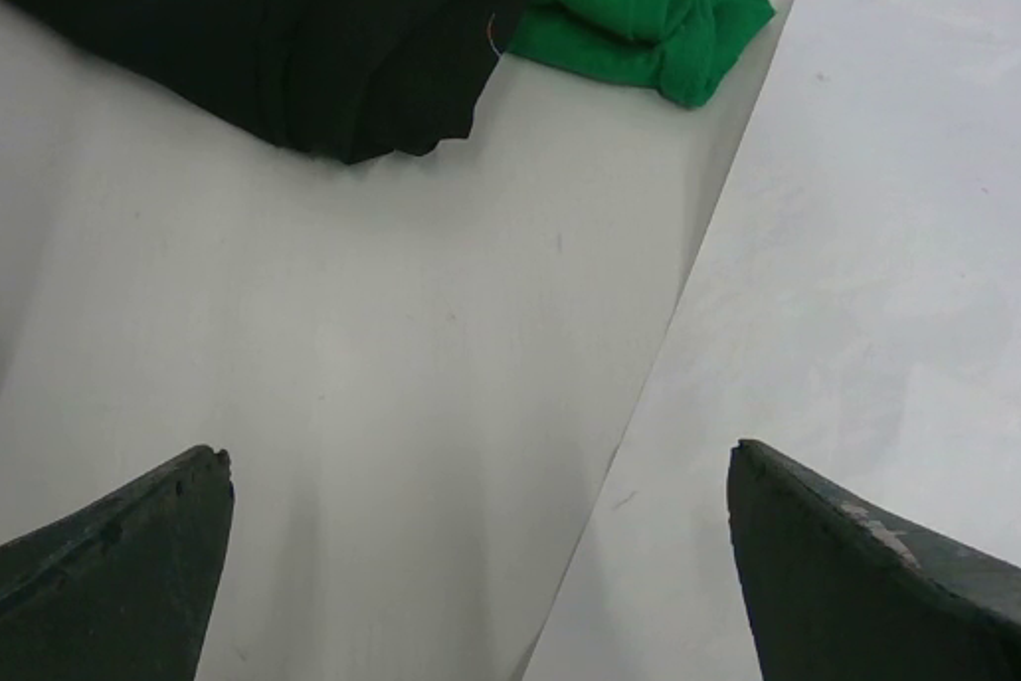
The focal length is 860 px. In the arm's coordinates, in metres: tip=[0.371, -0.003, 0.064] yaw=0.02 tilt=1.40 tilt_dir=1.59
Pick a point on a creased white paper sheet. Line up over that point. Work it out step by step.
Creased white paper sheet: at (996, 315)
Spot straight below the gripper: (476, 551)
Error right in the image: about 0.138 m
Error up in the image: about 0.062 m
Image right, in the arm's axes = (cos(yaw), sin(yaw)) = (cos(0.02), sin(0.02)) = (1.000, 0.020)
Image up, in the arm's axes = (-sin(yaw), cos(yaw)) = (-0.020, 1.000)
Move = error right * image right + error up * image up = 0.138 * (1.000, 0.020) + 0.062 * (-0.020, 1.000) = (0.137, 0.065) m
New position = tip + move = (0.371, -0.003) + (0.137, 0.065) = (0.508, 0.062) m
Distance to move = sqrt(0.137^2 + 0.065^2) = 0.152 m
Lined up before moving (within 0.02 m)? 0.152 >= 0.02, so no
